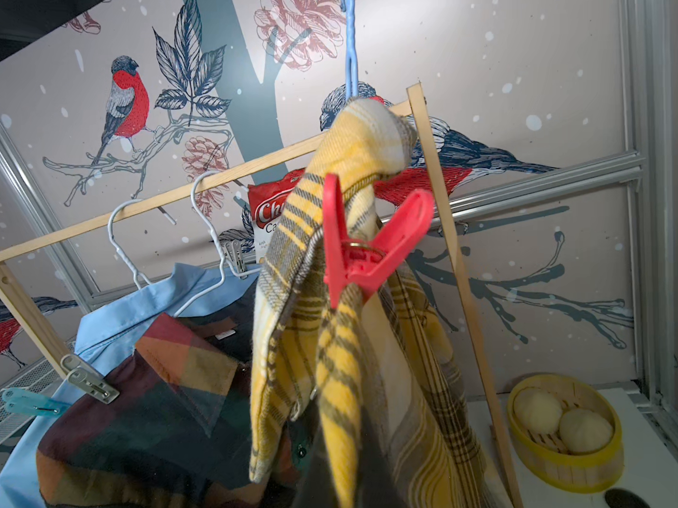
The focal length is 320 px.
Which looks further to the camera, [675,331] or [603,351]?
[603,351]

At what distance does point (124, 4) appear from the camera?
57.6 centimetres

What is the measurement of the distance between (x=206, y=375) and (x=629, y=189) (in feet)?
2.217

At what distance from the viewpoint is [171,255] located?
2.562ft

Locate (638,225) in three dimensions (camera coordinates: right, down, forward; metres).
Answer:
(0.501, -0.046, 0.524)

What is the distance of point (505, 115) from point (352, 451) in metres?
0.600

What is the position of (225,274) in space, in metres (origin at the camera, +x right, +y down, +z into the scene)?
(-0.159, 0.026, 0.453)

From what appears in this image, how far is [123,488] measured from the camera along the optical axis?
302 mm

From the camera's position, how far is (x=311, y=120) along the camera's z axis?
603 millimetres

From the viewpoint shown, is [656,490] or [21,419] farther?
[21,419]

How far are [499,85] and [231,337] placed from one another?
21.33 inches

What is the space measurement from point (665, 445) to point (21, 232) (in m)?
1.343

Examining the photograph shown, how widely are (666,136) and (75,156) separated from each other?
1111 millimetres

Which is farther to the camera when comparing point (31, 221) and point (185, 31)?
point (31, 221)

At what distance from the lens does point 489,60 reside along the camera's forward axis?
502 millimetres

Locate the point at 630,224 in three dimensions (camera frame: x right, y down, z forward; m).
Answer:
(0.503, -0.048, 0.541)

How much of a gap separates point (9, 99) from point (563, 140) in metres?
1.117

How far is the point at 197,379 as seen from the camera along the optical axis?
31.0 cm

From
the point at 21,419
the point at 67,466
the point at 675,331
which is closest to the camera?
the point at 67,466

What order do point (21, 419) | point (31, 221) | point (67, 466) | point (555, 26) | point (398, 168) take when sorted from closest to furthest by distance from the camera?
point (398, 168), point (67, 466), point (555, 26), point (21, 419), point (31, 221)

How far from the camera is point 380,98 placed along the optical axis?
562 mm

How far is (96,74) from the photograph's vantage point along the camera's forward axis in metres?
0.638

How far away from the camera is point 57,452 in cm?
26.2
